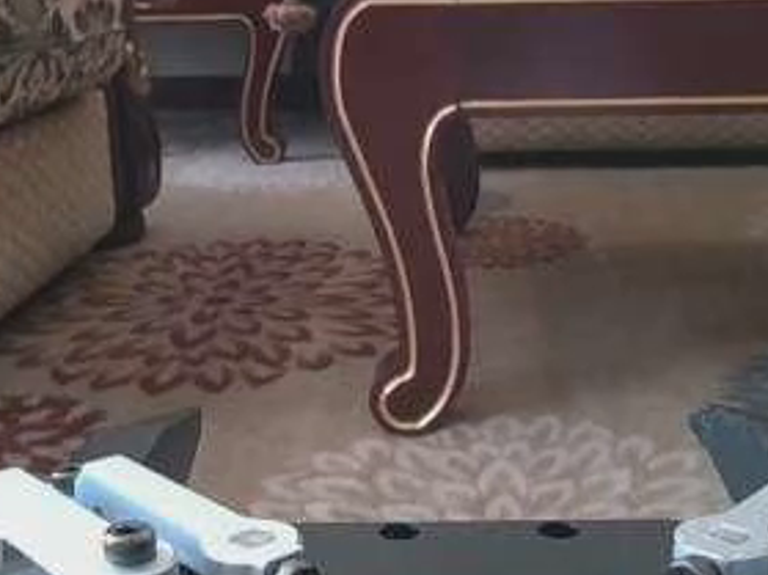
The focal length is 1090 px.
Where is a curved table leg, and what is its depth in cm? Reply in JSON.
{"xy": [389, 97], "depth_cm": 96.3}
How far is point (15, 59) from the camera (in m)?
1.12
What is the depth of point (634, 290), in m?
1.42
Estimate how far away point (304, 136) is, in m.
2.55
